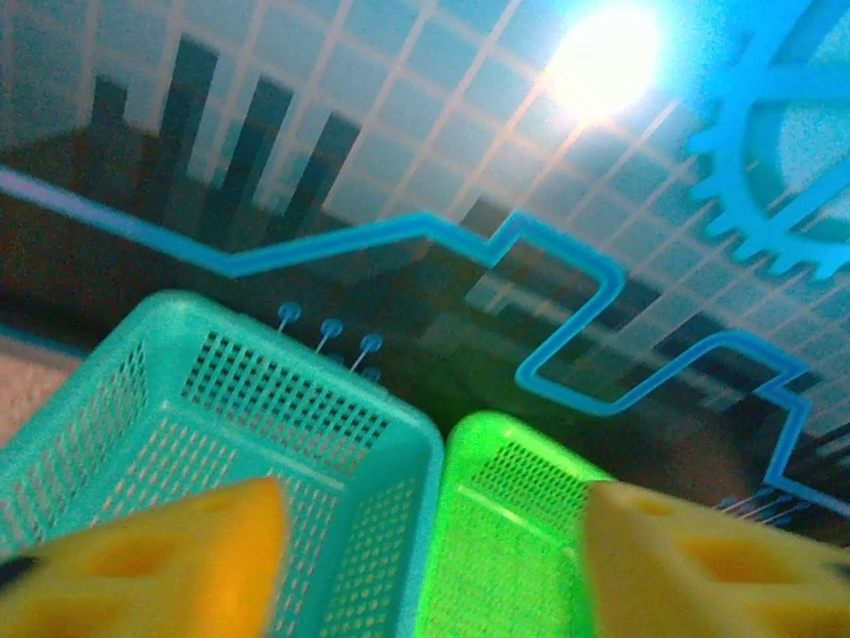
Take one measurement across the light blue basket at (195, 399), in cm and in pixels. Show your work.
Physical size ≈ 26.4 cm
Opposite edges: (41, 410), (432, 522)
Apparent size = √((432 - 41)² + (522 - 410)²) = 407 px
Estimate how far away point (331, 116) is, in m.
0.30
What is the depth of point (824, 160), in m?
0.32
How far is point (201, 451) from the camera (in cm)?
43.0
